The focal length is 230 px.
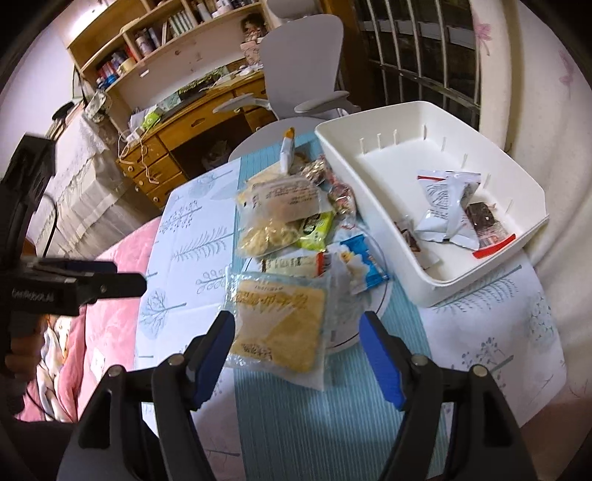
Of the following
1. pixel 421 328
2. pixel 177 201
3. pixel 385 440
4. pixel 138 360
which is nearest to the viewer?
pixel 385 440

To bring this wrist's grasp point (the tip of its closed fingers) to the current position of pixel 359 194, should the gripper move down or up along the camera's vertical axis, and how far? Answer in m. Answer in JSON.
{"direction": "up", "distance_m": 0.108}

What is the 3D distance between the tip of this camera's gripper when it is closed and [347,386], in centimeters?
14.0

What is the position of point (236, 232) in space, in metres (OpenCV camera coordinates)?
(-0.104, -0.039, 0.379)

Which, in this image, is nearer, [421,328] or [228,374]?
[421,328]

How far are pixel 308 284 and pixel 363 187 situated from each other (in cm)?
12.4

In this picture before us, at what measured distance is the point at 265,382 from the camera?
233 millimetres

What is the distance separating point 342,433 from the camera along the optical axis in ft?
0.588

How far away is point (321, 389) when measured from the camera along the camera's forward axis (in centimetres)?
20.2

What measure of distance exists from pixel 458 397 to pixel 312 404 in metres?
0.186

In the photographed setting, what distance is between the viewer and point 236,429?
0.676 ft

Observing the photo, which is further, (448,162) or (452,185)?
(448,162)

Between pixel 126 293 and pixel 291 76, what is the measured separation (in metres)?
1.017

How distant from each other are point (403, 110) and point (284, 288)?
1.256 feet

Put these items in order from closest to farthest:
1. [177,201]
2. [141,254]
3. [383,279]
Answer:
[383,279] < [177,201] < [141,254]

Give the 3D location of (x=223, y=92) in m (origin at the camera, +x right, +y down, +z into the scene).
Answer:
(-0.379, -0.838, 0.904)

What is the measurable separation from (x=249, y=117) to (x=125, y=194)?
3.121 feet

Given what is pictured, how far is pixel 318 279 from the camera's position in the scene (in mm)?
261

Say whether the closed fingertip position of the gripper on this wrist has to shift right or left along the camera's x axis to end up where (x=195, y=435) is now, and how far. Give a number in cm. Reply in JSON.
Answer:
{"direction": "left", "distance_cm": 3.1}

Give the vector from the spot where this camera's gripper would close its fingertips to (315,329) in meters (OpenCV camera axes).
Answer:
(0.019, 0.040, 0.095)

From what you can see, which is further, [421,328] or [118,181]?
[118,181]

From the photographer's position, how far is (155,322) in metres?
0.325

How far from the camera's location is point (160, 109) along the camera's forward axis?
102.9 cm

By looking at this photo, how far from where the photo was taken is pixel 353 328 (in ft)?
0.788

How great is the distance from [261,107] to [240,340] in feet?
3.915

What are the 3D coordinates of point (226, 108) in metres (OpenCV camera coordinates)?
(-0.330, -0.691, 0.867)

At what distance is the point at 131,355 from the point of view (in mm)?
454
